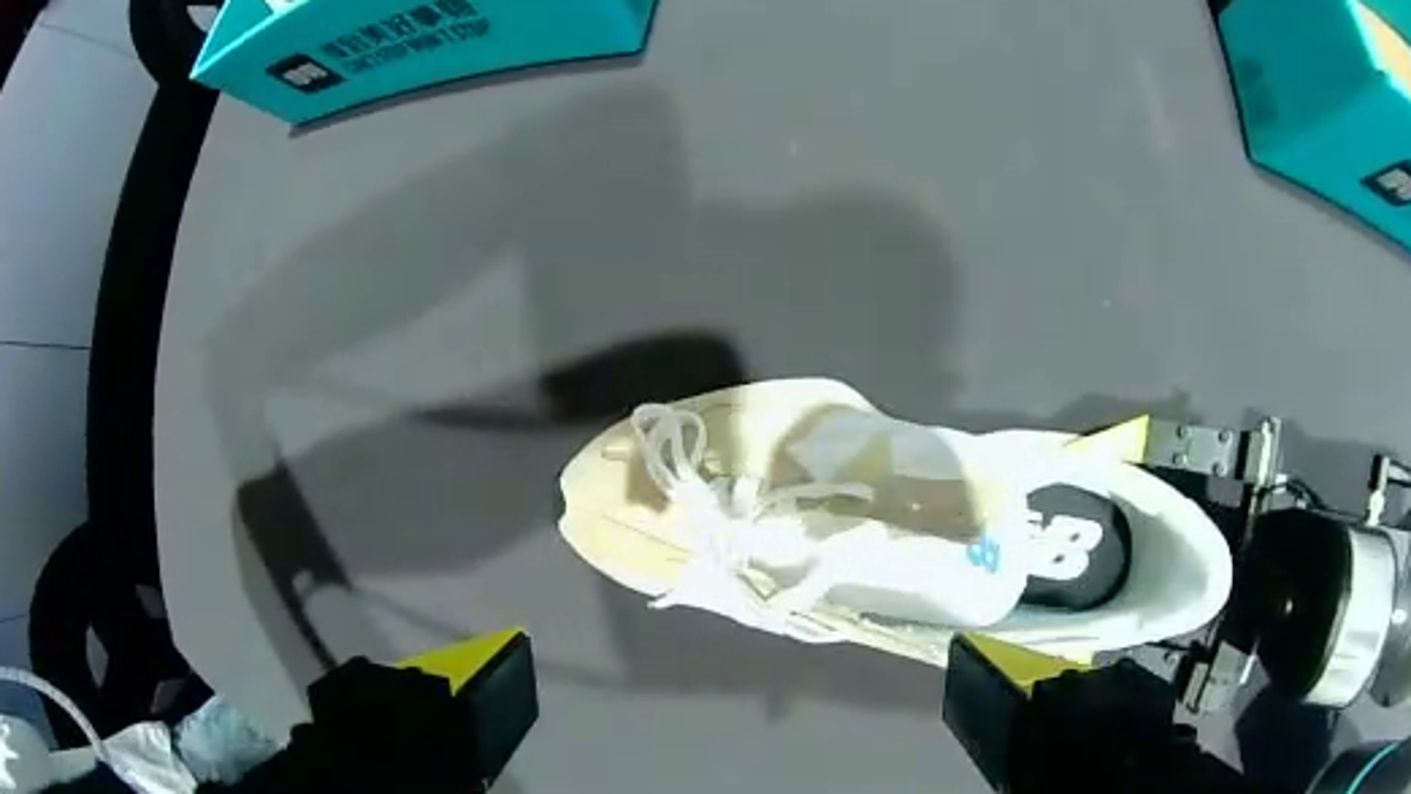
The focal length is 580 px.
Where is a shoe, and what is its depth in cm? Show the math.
Location: (805, 516)
Endpoints: (869, 647), (919, 425)
Span in the image = √((919 - 869)² + (647 - 425)²) = 228 px
Physical span ≈ 8.4 cm
Depth = focal length · physical span / span in the image = 580 · 8.4 / 228 = 21.4 cm
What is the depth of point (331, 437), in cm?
33.2
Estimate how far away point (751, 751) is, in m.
0.298
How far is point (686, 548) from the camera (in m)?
0.218
